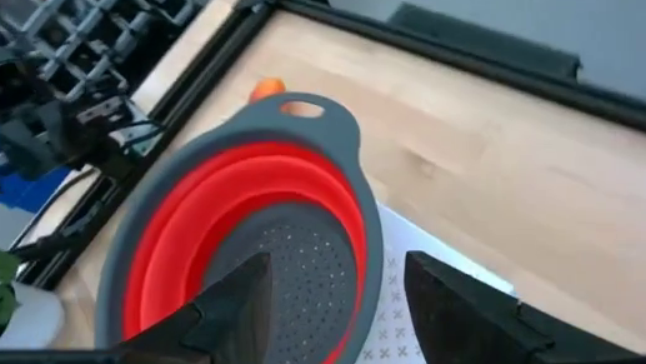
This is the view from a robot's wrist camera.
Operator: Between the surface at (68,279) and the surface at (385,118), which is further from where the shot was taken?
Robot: The surface at (68,279).
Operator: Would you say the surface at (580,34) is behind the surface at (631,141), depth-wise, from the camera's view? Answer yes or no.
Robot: yes
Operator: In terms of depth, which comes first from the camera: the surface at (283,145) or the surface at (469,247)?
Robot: The nearer one is the surface at (283,145).
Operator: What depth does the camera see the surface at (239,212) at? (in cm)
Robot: Maybe 32.0cm.
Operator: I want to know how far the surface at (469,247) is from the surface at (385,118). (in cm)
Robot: Approximately 18.6cm.
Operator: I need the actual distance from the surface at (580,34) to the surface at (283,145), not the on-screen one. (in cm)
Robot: Best guess: 143.4cm.
